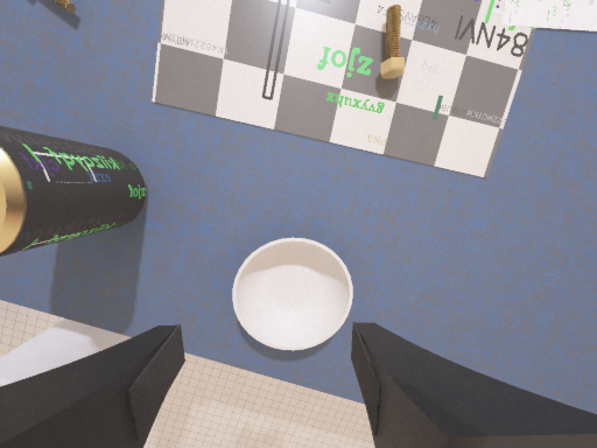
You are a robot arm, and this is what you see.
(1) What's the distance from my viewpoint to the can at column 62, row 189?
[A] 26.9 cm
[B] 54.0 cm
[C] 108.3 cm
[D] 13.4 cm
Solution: D
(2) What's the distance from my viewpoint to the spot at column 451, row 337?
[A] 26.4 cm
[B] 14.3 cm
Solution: A
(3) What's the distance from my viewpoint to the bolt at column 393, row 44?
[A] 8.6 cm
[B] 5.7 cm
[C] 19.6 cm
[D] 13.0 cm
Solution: C
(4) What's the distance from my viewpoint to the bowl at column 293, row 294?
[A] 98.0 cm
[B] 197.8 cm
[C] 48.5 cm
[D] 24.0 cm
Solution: D
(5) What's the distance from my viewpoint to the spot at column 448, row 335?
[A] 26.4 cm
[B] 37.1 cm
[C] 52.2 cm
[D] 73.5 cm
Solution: A
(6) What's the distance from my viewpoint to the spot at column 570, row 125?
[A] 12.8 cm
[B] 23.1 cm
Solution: B
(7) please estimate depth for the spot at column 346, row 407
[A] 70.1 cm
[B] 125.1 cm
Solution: B
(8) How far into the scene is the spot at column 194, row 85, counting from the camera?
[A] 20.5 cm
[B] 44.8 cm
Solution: A
